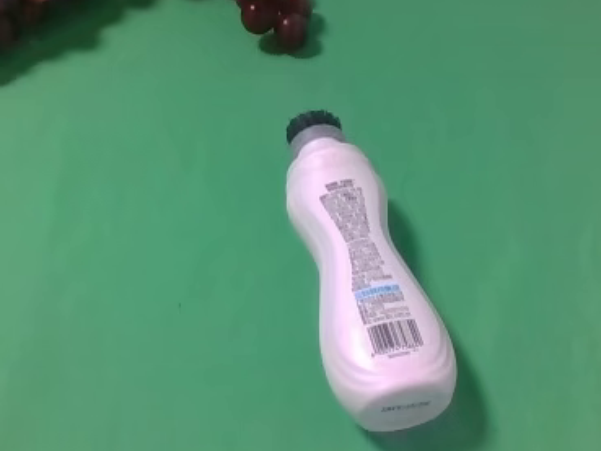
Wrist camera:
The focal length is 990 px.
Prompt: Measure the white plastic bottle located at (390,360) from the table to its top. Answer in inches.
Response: approximately 1.5 in

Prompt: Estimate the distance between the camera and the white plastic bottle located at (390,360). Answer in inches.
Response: approximately 14.3 in

